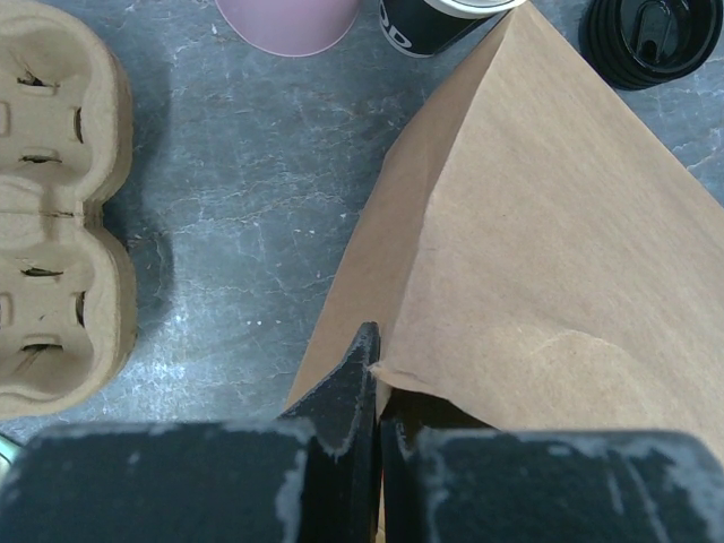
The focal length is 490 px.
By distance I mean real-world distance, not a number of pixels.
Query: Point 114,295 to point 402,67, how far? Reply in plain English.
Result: Straight line: 25.4 cm.
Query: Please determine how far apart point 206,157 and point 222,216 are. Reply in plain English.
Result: Best guess: 4.2 cm.
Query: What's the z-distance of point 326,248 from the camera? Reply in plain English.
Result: 37.0 cm or so.
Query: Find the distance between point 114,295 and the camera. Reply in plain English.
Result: Close to 27.2 cm.
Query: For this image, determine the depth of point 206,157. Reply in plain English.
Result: Approximately 34.9 cm.
